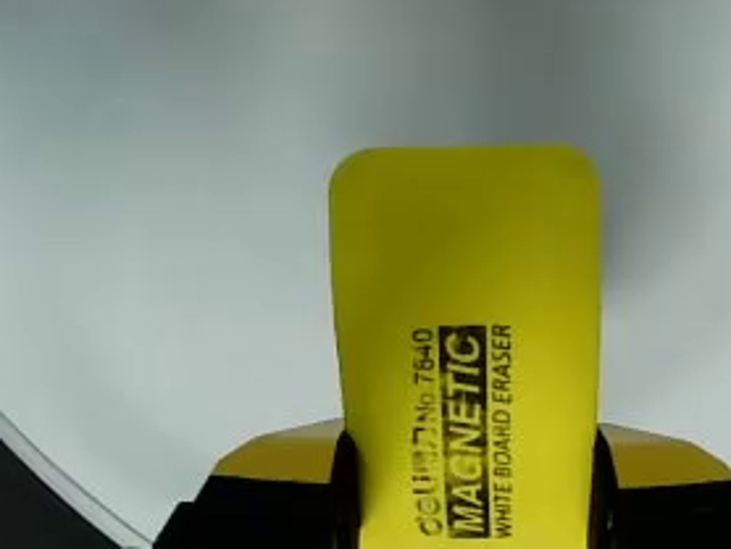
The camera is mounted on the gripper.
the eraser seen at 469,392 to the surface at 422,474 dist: 18 mm
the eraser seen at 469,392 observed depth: 93 mm
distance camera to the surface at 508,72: 162 mm
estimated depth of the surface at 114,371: 219 mm
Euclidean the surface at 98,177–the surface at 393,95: 127 mm
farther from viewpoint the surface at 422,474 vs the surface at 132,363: The surface at 132,363
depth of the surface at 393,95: 173 mm
